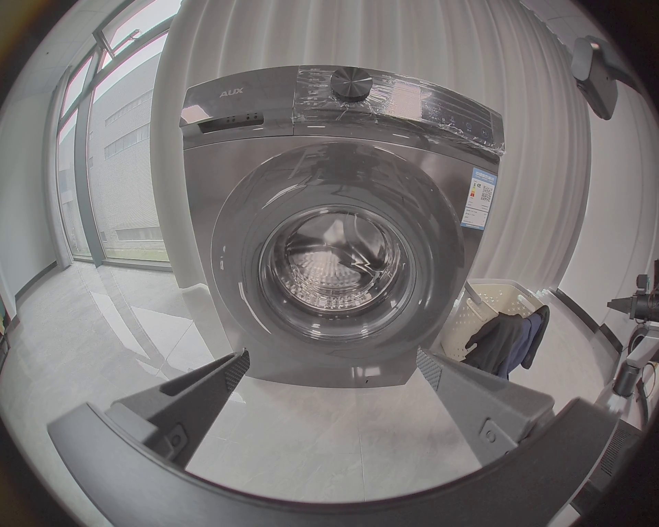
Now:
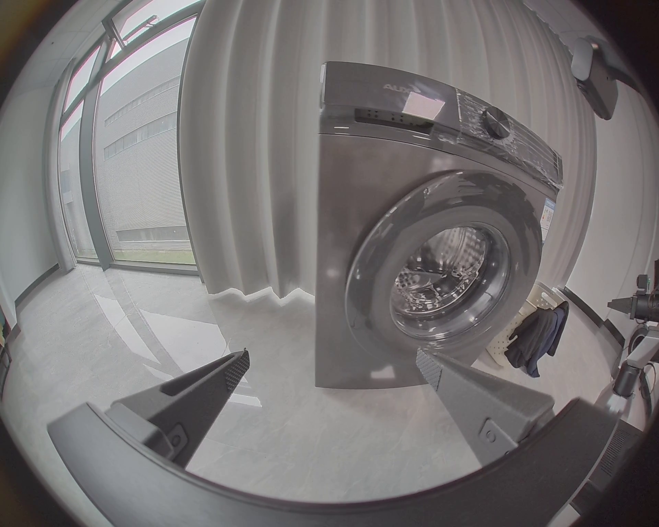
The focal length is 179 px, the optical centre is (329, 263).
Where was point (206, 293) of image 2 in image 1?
[177, 288]
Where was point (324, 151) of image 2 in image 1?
[186, 164]
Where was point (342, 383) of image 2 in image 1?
[268, 375]
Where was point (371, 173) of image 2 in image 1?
[219, 174]
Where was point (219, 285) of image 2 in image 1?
[189, 281]
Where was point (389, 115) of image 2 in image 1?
[224, 120]
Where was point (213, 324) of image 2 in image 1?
[179, 315]
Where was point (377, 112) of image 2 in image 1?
[214, 121]
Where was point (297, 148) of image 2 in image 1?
hidden
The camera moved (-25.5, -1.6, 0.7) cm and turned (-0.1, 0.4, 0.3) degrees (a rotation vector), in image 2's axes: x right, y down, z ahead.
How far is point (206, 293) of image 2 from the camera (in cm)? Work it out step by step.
In image 1: (177, 288)
Lens distortion: too large to triangulate
Depth ≈ 98.6 cm
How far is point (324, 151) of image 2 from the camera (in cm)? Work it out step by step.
In image 1: (186, 164)
Lens distortion: too large to triangulate
Depth ≈ 23.6 cm
